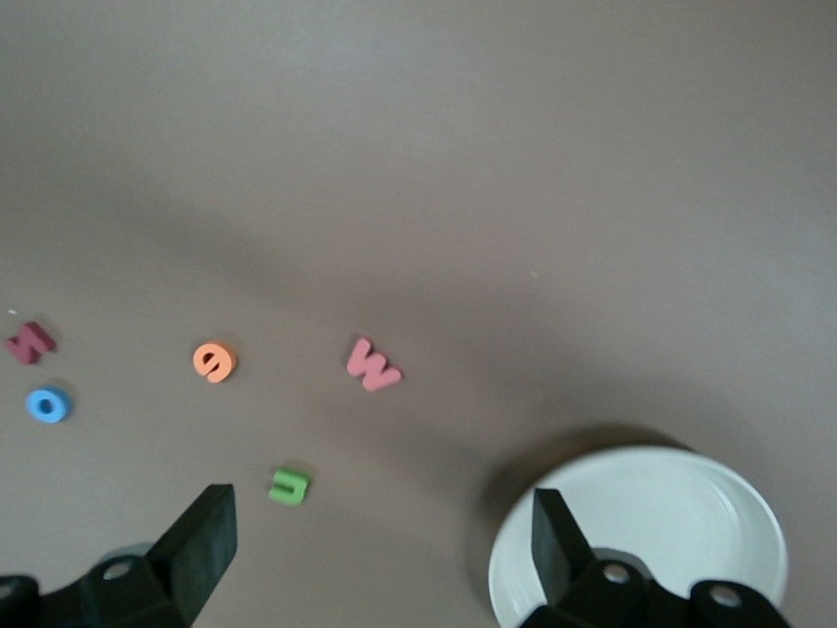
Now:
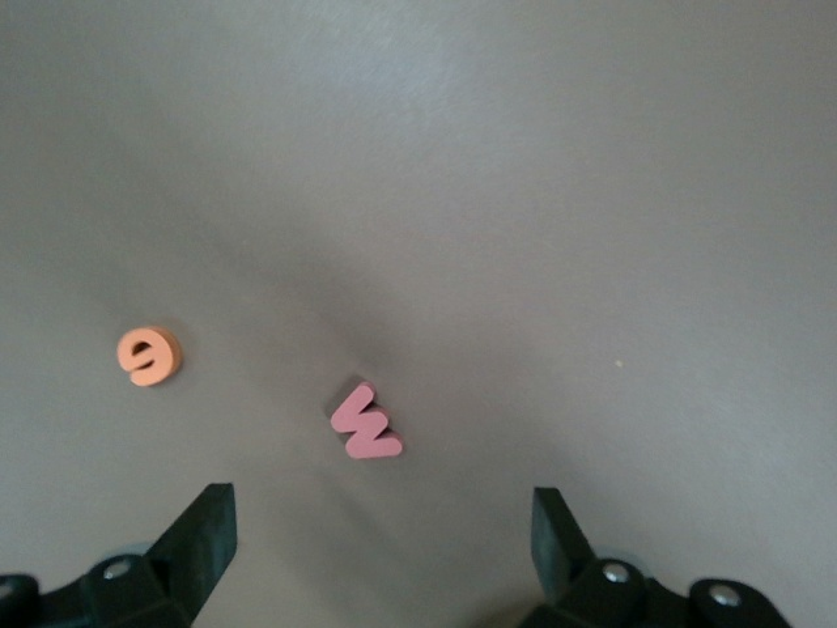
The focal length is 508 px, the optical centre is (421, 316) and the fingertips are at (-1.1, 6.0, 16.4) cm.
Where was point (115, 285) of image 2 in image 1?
[178, 320]
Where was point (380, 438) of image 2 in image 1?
[384, 372]
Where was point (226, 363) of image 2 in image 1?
[267, 351]
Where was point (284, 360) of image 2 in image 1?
[304, 337]
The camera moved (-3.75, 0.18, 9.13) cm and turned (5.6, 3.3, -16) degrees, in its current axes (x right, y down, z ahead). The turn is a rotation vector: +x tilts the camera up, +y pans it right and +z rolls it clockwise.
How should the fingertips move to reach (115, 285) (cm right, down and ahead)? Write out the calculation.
Same point in image 1: (178, 320)
Lens distortion: small
Corrected for the turn = (178, 320) rotated by (-5.6, -3.3, 16) degrees = (143, 297)
Shift in x = 143 - 115 = 28 px
Pixels from centre = 143 - 421 = -278 px
Depth = (focal length × move right - pixels from centre × move ahead) / shift = (508 × (-3.75) - (-278) × 9.13) / 28 = (-1905 - (-2538.14)) / 28 = 633.14 / 28 = 22.6 cm
Right of the camera ≈ -13.8 cm
Down from the camera ≈ -1.4 cm
From the fingertips = (right, down, depth) - fingertips = (-13.8, -1.4, 22.6) - (-1.1, 6.0, 16.4) = (-12.7, -7.4, 6.2) cm
Would closing now pinch that exact spot? no
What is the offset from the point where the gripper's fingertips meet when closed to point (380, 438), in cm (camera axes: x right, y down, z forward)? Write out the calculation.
Same point in image 1: (384, 372)
Lens distortion: small
Corrected for the turn = (384, 372) rotated by (-5.6, -3.3, 16) degrees = (333, 406)
Shift in x = 333 - 380 = -47 px
Pixels from centre = 333 - 421 = -88 px
Depth = (focal length × move right - pixels from centre × move ahead) / shift = (508 × (-3.75) - (-88) × 9.13) / (-47) = (-1905 - (-803.44)) / (-47) = -1101.56 / (-47) = 23.4 cm
Right of the camera = (x - centre x) × depth / focal length = (380 - 421) × 23.4 / 508 = -1.9 cm
Down from the camera = (y - centre y) × depth / focal length = (438 - 316) × 23.4 / 508 = 5.6 cm
From the fingertips = (right, down, depth) - fingertips = (-1.9, 5.6, 23.4) - (-1.1, 6.0, 16.4) = (-0.8, -0.4, 7.0) cm
Would closing now pinch that exact spot? no
